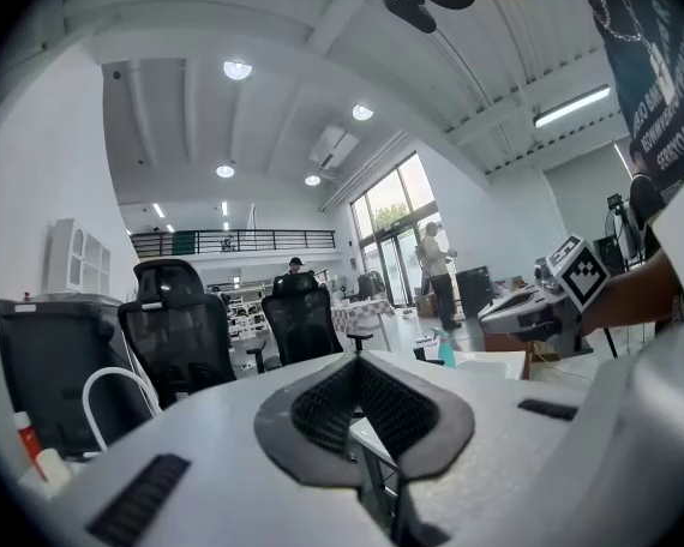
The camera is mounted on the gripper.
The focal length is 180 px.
- What's the depth to the point at (496, 196)?
- 280 cm.
- Let me know the depth of the point at (221, 167).
- 414 cm.
- what is distance of the point at (256, 139) to the camera
- 438 cm.
- Depth-wise, which is further back, the point at (385, 252) or the point at (473, 271)?
- The point at (385, 252).
